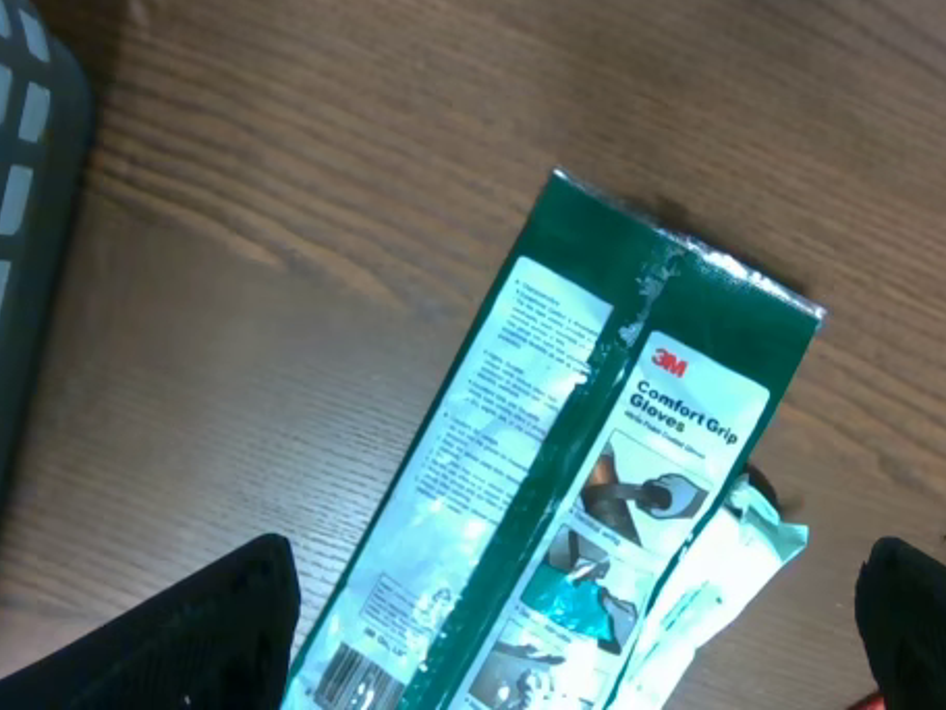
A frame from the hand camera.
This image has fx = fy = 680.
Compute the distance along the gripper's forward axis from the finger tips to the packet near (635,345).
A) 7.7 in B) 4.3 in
A)
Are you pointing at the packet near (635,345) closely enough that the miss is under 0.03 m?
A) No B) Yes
A)
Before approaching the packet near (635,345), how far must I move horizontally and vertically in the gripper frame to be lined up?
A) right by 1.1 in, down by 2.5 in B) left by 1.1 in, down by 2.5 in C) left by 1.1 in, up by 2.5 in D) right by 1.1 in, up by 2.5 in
A)
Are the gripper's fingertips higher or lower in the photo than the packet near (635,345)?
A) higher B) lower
B)
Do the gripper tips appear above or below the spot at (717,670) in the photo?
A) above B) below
A)
